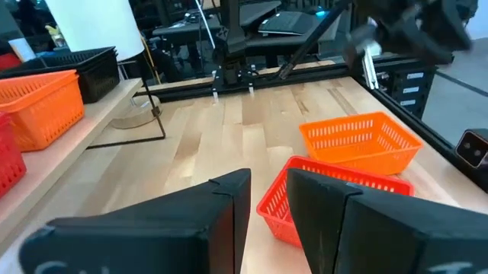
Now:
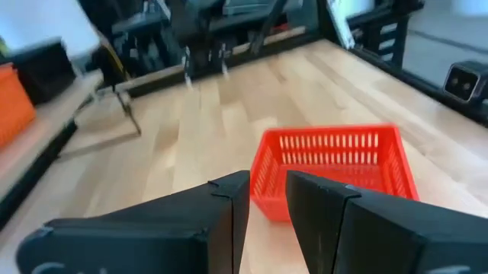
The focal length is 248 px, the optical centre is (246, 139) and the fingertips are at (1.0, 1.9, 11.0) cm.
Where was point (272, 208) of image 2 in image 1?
[280, 228]
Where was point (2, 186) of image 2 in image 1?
[53, 178]
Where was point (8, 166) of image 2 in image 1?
[58, 161]
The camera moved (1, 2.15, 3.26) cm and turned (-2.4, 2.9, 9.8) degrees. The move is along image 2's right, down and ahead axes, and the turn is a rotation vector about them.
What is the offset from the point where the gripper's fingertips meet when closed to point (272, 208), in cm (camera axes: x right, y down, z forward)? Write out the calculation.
In image 1: (280, 228)
Lens distortion: small
Without the rotation = (280, 228) rotated by (2.4, -2.9, -9.8) degrees = (280, 210)
Disparity in x = 280 - 272 = 8 px, too small to triangulate
Depth: about 26.5 cm
Right of the camera = (x - centre x) * depth / focal length = (272 - 246) * 26.5 / 248 = 2.8 cm
Down from the camera = (y - centre y) * depth / focal length = (208 - 139) * 26.5 / 248 = 7.4 cm
From the fingertips = (right, down, depth) - fingertips = (2.8, 7.4, 26.5) - (1.0, 1.9, 11.0) = (1.8, 5.5, 15.5) cm
Is that point where the fingertips would close? no
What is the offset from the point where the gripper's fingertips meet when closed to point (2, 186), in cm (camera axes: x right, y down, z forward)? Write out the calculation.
In image 1: (53, 178)
Lens distortion: small
Without the rotation = (53, 178) rotated by (2.4, -2.9, -9.8) degrees = (43, 203)
Disparity in x = 43 - 2 = 41 px
Pixels from centre = 43 - 246 = -203 px
Depth = (focal length * move right - pixels from centre * move ahead) / disparity = (248 * 1 - (-203) * 3.26) / 41 = (248 - (-661.78)) / 41 = 909.78 / 41 = 22.2 cm
Right of the camera: about -22.1 cm
Down from the camera: about 4.2 cm
From the fingertips = (right, down, depth) - fingertips = (-22.1, 4.2, 22.2) - (1.0, 1.9, 11.0) = (-23.1, 2.3, 11.2) cm
Is that point where the fingertips would close? no
